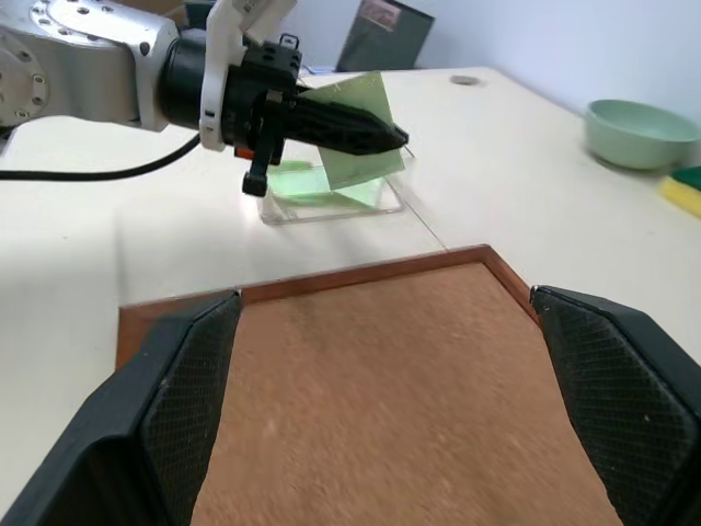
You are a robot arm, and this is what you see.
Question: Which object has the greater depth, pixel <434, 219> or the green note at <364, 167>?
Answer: pixel <434, 219>

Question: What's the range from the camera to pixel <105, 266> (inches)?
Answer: 13.6 in

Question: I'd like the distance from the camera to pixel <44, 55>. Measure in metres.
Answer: 0.213 m

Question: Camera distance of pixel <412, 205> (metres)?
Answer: 0.455 m

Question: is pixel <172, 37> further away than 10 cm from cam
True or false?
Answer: true

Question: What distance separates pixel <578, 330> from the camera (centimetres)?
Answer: 8.3 cm

